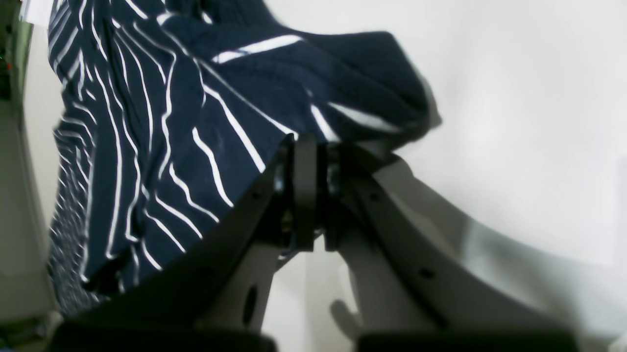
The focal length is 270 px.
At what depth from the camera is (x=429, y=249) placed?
6.3 centimetres

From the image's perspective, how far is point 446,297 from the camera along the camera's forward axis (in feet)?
0.17

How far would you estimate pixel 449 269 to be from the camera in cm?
5.8

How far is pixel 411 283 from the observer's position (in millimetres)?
54

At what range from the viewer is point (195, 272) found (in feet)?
0.19

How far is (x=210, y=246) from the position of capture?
2.52 inches

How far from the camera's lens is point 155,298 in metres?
0.05

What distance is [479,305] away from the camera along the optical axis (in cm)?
5.0

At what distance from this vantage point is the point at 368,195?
0.08 metres
